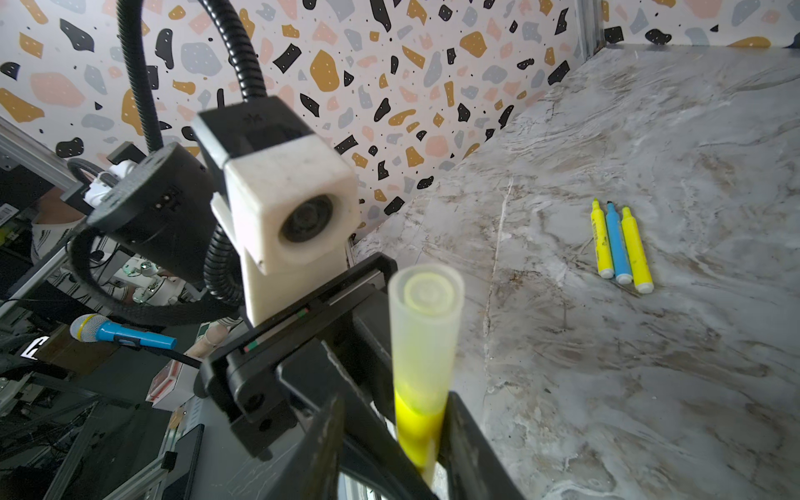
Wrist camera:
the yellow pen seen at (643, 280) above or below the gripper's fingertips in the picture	Above
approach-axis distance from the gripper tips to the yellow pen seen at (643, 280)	19.8 centimeters
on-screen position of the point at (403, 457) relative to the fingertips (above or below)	Below
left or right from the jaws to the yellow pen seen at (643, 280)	Right
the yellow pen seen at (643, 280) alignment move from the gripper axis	Right: 27.9 centimeters / down: 8.3 centimeters
